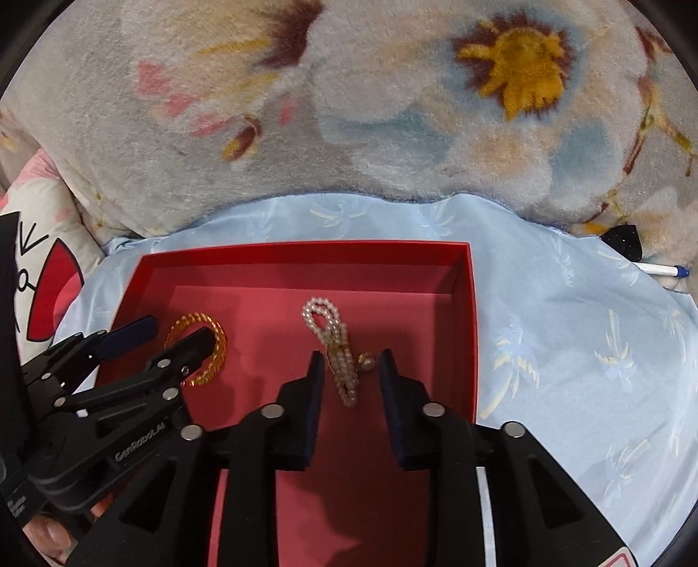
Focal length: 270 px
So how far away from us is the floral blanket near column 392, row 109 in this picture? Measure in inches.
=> 5.3 inches
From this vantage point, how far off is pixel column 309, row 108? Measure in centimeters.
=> 14.4 centimeters
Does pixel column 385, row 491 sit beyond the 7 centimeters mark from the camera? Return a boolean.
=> true
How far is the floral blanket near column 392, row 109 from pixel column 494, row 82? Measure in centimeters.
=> 6.4 centimeters
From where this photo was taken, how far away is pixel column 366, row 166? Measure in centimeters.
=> 18.5 centimeters
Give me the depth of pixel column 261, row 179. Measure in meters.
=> 0.213 meters
